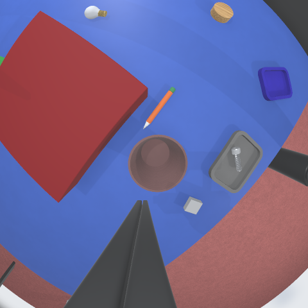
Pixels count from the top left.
1. Is the bolt seen at (237, 157) in excess of 100 millimetres from the lens?
Yep
2. Estimate, in the real 3D scene, the distance from pixel (58, 51) to the bolt seen at (237, 157).
Roughly 362 millimetres in a straight line.
3. What distance separates pixel (182, 256) from the camera?
Looks like 1326 millimetres.
4. What's the 3D distance the cup seen at (157, 163) to the tray seen at (274, 83)?
About 325 millimetres apart.
